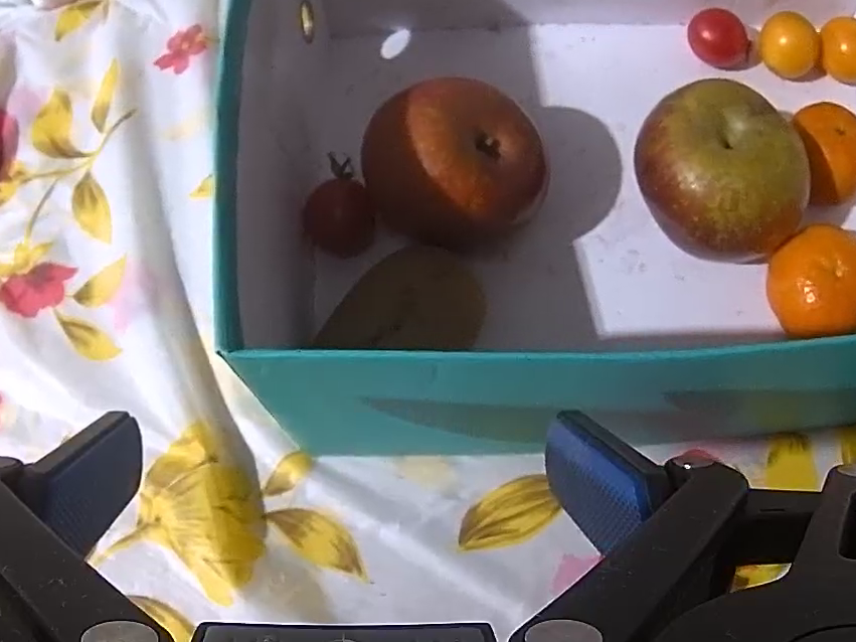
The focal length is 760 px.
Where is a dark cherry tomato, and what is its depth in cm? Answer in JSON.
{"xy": [338, 213], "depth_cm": 28.4}
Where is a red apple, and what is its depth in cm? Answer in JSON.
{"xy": [455, 160], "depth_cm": 25.1}
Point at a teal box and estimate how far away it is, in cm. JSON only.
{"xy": [640, 391], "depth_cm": 17.8}
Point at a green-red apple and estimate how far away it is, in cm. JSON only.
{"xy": [721, 167], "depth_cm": 23.5}
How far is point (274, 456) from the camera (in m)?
0.267
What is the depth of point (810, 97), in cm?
30.6
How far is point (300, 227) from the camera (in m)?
0.285
